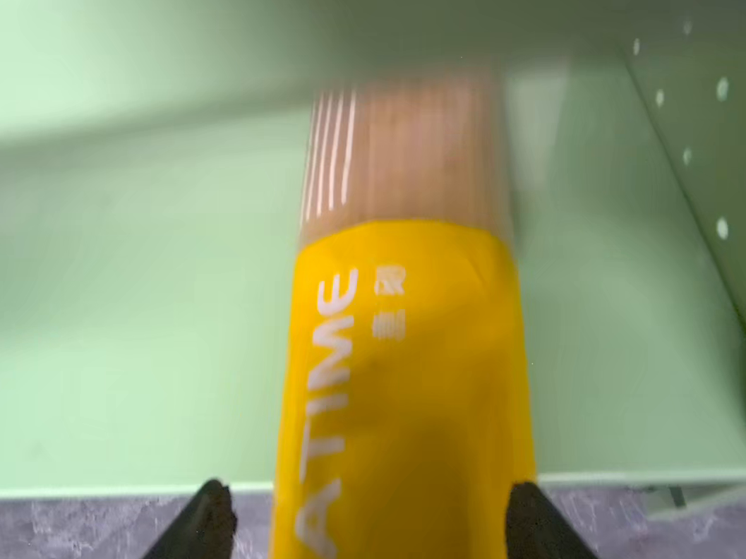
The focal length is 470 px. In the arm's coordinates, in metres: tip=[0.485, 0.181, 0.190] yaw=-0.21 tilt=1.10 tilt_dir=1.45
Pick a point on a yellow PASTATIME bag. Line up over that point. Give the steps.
Yellow PASTATIME bag: pixel (406, 411)
Going straight down, the gripper lands at: (379, 514)
Offset right in the image ≈ 0.008 m
Offset up in the image ≈ 0.022 m
Image right, in the arm's axes = (cos(yaw), sin(yaw)) = (cos(-0.21), sin(-0.21)) = (0.978, -0.208)
Image up, in the arm's axes = (-sin(yaw), cos(yaw)) = (0.208, 0.978)
Move = offset right × image right + offset up × image up = 0.008 × (0.978, -0.208) + 0.022 × (0.208, 0.978) = (0.012, 0.020) m
Target = tip + move = (0.485, 0.181) + (0.012, 0.020) = (0.497, 0.201) m
Distance to move = √(0.012² + 0.020²) = 0.023 m
Lined up to begin with (within 0.02 m)? 0.023 ≥ 0.02, so no
